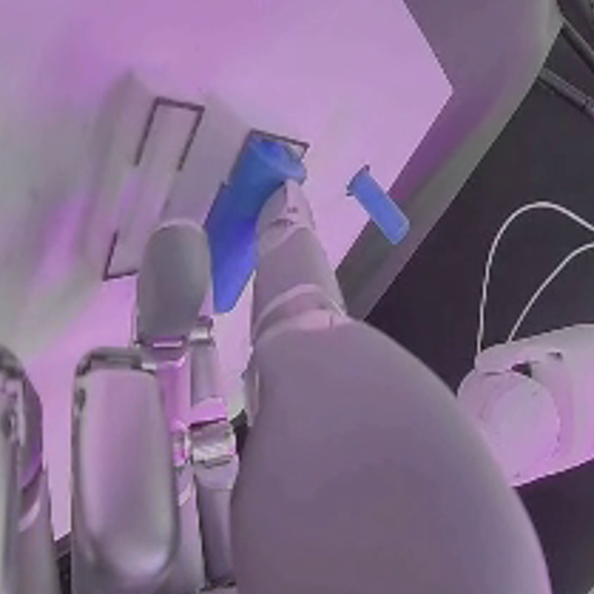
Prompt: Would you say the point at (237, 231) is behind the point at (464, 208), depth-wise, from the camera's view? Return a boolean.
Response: False

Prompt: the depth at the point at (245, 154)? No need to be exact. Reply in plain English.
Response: 13 cm.

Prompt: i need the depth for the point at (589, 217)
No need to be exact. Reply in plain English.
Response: Roughly 59 cm from the viewpoint.

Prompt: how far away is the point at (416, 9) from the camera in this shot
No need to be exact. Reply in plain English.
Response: Roughly 19 cm from the viewpoint.

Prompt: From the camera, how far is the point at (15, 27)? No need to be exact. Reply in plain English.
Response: 6 cm from the camera.

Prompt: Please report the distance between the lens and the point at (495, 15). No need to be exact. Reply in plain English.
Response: Estimated at 28 cm.

